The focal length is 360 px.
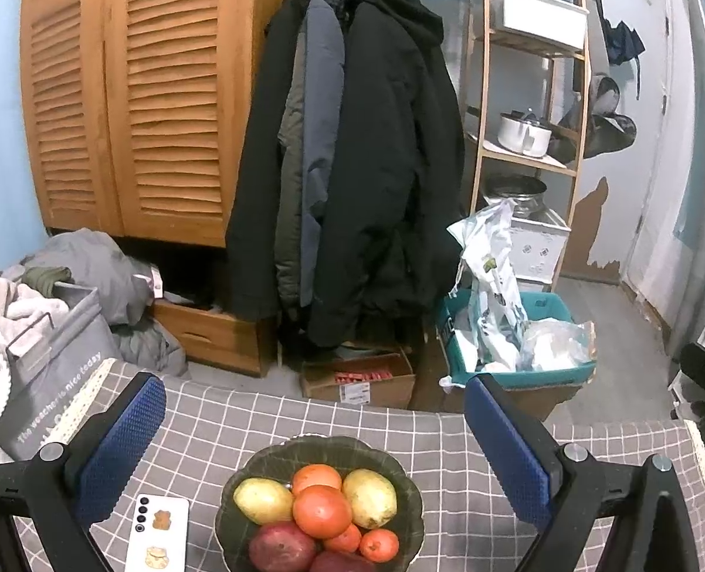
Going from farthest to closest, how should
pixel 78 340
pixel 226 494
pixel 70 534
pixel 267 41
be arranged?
pixel 267 41
pixel 78 340
pixel 226 494
pixel 70 534

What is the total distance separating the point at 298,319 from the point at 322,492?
0.49m

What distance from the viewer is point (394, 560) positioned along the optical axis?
0.32 meters

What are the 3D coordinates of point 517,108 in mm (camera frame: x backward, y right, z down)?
(-958, 539, -551)

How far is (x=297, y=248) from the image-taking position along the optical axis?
0.68 meters

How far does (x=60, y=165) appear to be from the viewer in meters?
0.72

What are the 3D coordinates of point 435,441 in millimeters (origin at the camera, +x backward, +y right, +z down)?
(-479, 124, 224)

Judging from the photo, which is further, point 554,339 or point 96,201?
point 96,201

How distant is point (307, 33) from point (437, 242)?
0.48 metres

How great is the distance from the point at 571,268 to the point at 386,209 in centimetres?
160.7

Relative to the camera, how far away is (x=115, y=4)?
0.48 m

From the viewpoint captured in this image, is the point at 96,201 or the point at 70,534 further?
the point at 96,201

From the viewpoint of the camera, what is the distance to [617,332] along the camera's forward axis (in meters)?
1.35

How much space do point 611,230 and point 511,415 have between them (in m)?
2.07

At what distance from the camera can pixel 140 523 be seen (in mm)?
320

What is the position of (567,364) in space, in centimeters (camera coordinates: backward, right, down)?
(-68.2, 47.9, 17.5)

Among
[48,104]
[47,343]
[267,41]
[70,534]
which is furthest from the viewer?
[48,104]

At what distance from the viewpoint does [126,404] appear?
0.268 feet

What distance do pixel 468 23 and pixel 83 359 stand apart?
4.095 feet

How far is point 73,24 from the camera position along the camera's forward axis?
0.50 m

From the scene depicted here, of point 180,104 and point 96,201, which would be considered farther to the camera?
point 96,201

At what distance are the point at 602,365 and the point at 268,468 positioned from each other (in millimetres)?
1352

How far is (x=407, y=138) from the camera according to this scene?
2.003 ft
